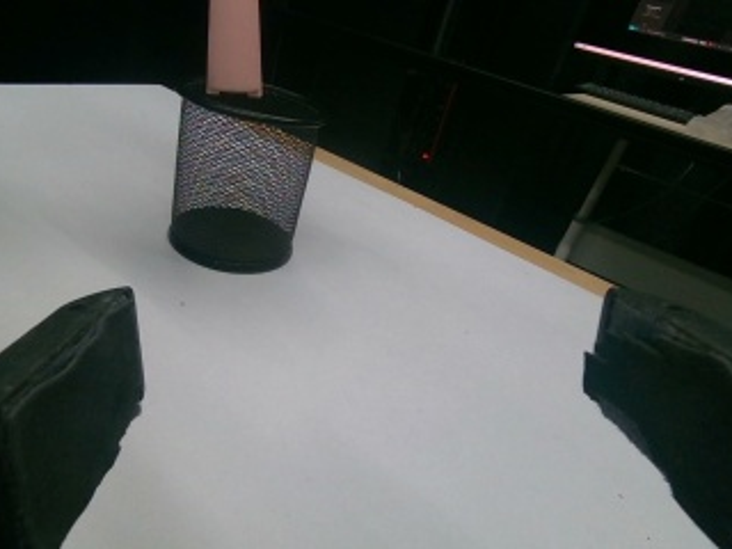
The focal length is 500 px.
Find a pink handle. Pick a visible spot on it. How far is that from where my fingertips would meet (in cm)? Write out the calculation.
Where the fingertips would meet: pixel (363, 303), depth ~ 11.2 cm
Pink handle: pixel (229, 28), depth ~ 29.9 cm
Forward = object depth - fingertip depth = 29.9 - 11.2 = 18.7 cm
Right of the fingertips ~ -6.5 cm
Down from the fingertips ~ -15.5 cm
Total distance = sqrt(forward**2 + right**2 + down**2) = sqrt(18.7**2 + (-6.5)**2 + (-15.5)**2) = 25.1 cm
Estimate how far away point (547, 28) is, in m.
1.443
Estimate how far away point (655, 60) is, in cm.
132.2
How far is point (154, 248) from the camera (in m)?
0.310
